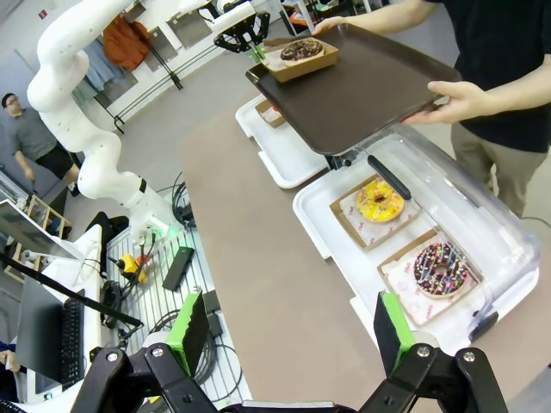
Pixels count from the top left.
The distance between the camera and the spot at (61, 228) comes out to 2.884 m.
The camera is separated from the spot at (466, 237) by 0.367 m.
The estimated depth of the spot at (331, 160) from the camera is 0.667 m.
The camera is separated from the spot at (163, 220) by 1.043 m.
